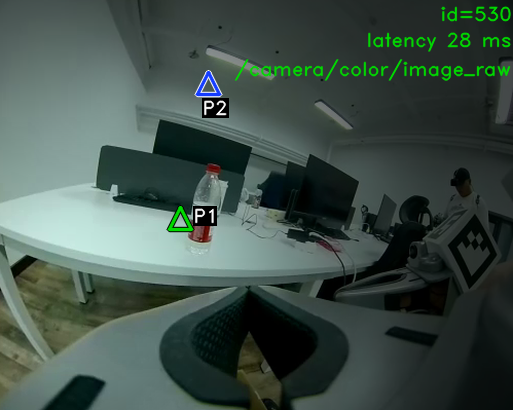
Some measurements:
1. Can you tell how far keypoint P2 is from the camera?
roughly 2.99 meters
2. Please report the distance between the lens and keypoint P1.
roughly 0.62 meters
